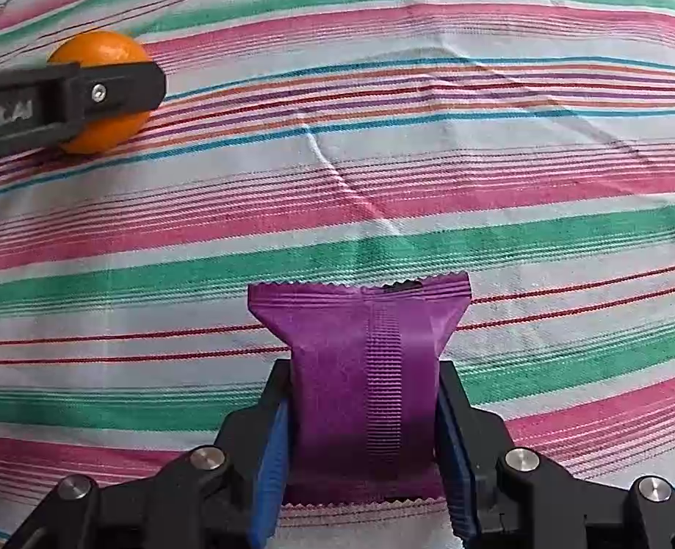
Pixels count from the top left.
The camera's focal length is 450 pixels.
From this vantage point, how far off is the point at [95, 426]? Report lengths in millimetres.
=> Approx. 135 mm.
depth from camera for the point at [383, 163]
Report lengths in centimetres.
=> Approx. 16.0 cm.
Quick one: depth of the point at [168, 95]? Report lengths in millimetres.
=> Approx. 179 mm.
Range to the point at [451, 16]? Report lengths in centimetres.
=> Approx. 18.2 cm.
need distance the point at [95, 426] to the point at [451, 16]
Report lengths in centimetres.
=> Approx. 22.5 cm.
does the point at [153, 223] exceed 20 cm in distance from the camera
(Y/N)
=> N.
